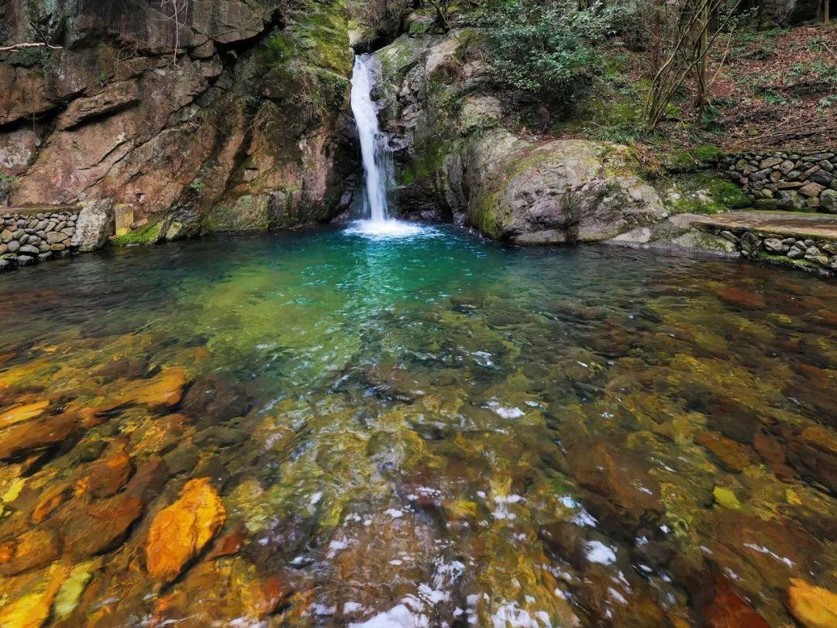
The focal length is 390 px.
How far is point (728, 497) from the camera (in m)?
2.215
